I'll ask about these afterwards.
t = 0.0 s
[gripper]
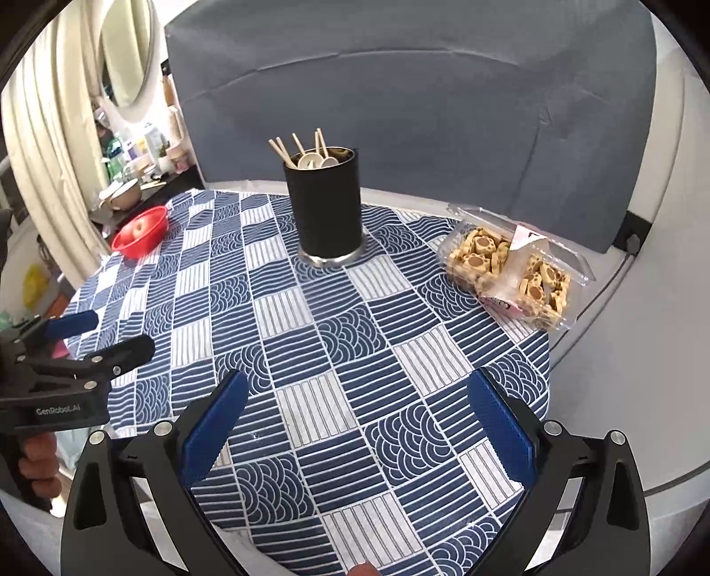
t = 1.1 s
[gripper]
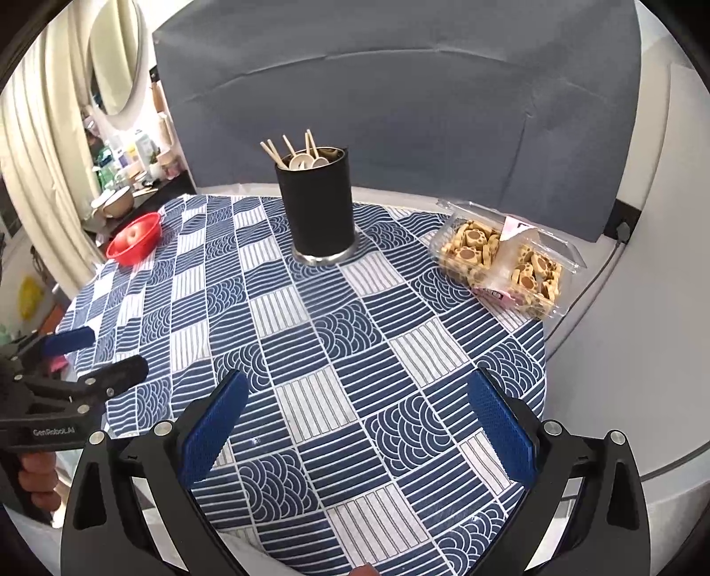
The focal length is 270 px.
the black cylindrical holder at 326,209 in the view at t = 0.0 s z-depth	35.8 centimetres
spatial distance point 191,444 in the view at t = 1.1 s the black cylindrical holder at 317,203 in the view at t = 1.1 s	34.1 centimetres
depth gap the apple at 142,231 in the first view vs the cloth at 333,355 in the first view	16.6 centimetres
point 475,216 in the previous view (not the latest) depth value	29.7 centimetres
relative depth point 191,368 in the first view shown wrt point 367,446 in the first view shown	7.0 centimetres
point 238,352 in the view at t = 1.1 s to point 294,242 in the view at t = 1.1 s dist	19.8 centimetres
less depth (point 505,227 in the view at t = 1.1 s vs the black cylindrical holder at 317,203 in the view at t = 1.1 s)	Point 505,227 in the view at t = 1.1 s
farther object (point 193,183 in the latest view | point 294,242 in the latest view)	Point 193,183 in the latest view
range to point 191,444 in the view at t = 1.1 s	6.1 centimetres
